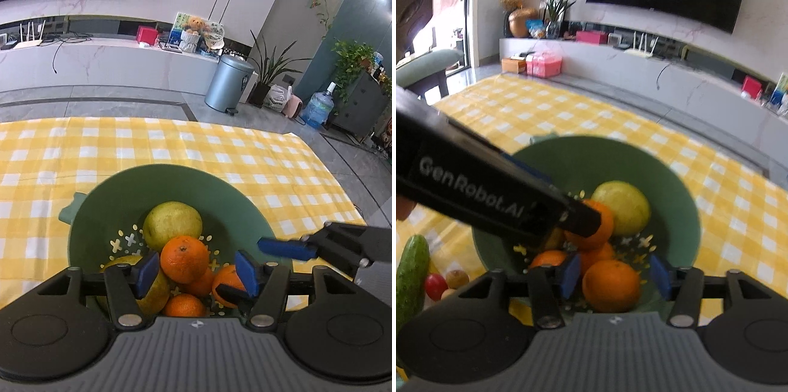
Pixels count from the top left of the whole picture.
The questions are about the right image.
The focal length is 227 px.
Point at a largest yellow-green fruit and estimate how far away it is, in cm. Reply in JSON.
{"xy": [624, 208], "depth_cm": 21.8}
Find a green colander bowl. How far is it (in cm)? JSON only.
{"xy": [607, 157], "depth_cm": 25.3}
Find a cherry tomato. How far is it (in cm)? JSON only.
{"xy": [435, 285], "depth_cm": 15.9}
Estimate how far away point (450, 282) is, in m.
0.167
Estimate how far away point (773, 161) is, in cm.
130.0
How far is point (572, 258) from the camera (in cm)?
11.8
